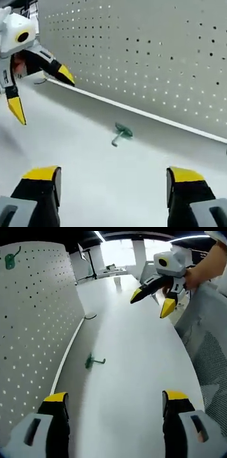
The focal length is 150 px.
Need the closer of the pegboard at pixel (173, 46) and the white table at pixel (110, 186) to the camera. The white table is the nearer one.
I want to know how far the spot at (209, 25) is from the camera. It's about 19.0 cm away.
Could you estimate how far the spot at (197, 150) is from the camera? Roughly 26.3 cm.
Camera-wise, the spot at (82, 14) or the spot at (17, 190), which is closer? That would be the spot at (17, 190).
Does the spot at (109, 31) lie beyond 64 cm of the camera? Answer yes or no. no
